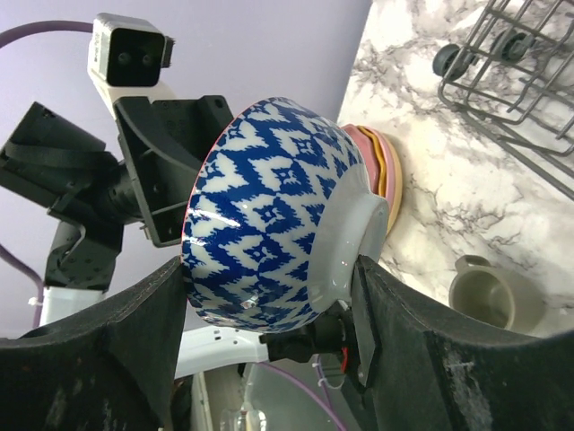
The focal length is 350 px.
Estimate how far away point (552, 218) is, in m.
0.312
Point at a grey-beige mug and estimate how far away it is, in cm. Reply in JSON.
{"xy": [497, 296], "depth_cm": 34.4}
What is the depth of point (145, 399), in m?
0.101
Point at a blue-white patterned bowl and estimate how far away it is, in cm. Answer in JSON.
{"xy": [283, 211], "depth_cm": 12.3}
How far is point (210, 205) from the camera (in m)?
0.122
